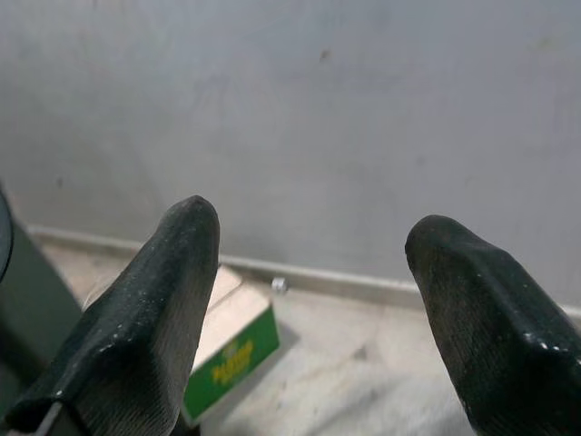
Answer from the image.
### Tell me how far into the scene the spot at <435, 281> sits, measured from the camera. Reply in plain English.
85 mm or so.

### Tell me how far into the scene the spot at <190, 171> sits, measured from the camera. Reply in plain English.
921 mm or so.

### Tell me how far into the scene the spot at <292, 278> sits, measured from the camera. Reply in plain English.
1051 mm or so.

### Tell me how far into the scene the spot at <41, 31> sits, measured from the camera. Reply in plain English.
813 mm or so.

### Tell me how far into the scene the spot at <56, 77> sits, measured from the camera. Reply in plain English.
868 mm or so.

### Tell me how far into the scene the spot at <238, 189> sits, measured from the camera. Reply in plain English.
909 mm or so.

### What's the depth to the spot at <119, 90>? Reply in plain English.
Estimated at 840 mm.

